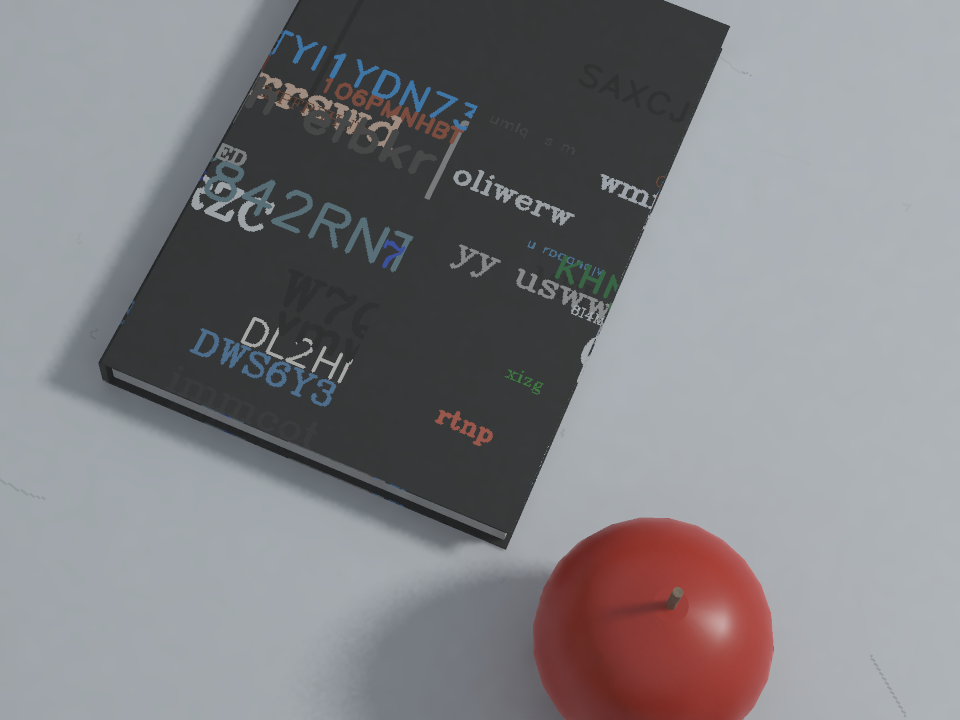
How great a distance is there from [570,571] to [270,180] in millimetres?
149

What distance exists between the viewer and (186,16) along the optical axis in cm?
58.8

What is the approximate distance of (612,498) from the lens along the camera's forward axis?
53.5 cm

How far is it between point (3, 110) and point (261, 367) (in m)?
0.116

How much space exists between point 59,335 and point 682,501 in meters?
0.177

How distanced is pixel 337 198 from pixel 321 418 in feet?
0.220

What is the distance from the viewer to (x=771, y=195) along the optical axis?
578mm

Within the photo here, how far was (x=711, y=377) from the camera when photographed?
0.552 metres

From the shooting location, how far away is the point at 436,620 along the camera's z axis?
51.7cm

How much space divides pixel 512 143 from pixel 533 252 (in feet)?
0.116

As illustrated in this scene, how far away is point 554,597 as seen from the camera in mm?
480

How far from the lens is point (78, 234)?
55.6 centimetres

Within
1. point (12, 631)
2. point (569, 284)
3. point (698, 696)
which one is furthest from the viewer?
point (569, 284)

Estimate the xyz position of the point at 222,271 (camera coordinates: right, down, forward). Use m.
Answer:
(-0.071, -0.024, 0.540)

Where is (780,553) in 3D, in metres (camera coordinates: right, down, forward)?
(0.081, 0.052, 0.532)

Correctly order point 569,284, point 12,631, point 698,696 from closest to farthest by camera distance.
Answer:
point 698,696
point 12,631
point 569,284

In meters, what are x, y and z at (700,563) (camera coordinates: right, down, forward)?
(0.053, 0.049, 0.474)

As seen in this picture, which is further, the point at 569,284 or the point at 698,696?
the point at 569,284

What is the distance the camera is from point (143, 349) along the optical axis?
52.9cm

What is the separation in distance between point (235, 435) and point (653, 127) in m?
0.150

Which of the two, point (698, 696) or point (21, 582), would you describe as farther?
point (21, 582)

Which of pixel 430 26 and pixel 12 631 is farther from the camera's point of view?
pixel 430 26

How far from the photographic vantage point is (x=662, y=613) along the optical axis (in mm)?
465
